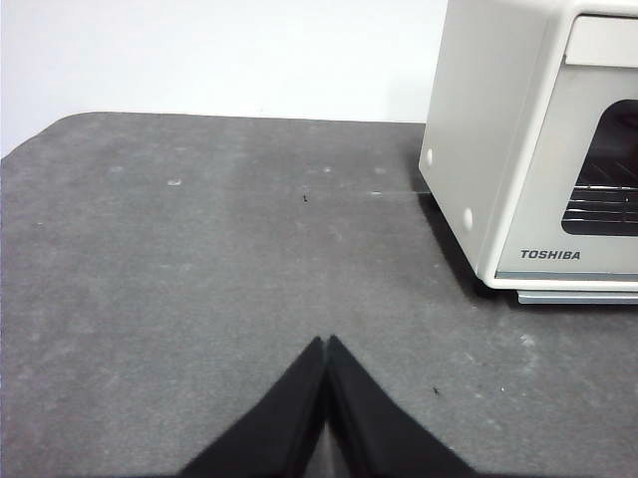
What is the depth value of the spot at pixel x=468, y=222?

Roughly 13.5 inches.

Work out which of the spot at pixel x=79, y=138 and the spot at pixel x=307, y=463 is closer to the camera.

Pretty sure it's the spot at pixel x=307, y=463.

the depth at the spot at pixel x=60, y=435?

9.2 inches, roughly.

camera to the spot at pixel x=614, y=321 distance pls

About 13.1 inches.

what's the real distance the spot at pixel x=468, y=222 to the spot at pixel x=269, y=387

roughly 7.4 inches

